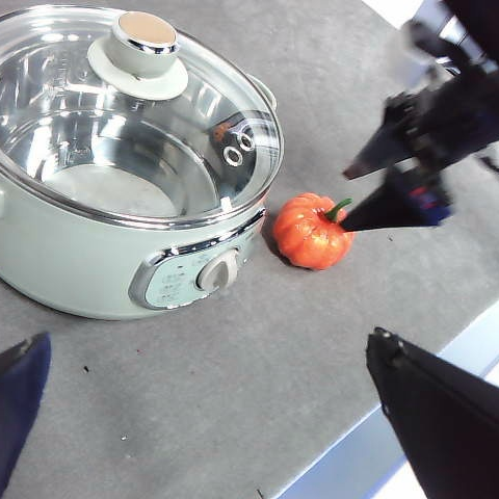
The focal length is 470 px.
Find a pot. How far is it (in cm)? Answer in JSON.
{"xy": [116, 151], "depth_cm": 48.2}
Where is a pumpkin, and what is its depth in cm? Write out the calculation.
Pixel: (309, 234)
Endpoints: (274, 224), (352, 237)
Apparent size = sqrt((352 - 274)^2 + (237 - 224)^2) = 79 px
Real size: about 8.1 cm
Depth = focal length * real size / apparent size = 470 * 8.1 / 79 = 48.2 cm
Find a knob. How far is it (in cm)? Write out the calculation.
Pixel: (218, 274)
Endpoints: (197, 286), (236, 263)
Apparent size = sqrt((236 - 197)^2 + (286 - 263)^2) = 45 px
Real size: about 3.3 cm
Depth = focal length * real size / apparent size = 470 * 3.3 / 45 = 34.5 cm
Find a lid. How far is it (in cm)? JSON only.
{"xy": [116, 119], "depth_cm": 45.3}
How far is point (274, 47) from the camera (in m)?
0.796
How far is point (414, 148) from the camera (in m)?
0.379
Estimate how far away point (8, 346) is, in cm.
36.1
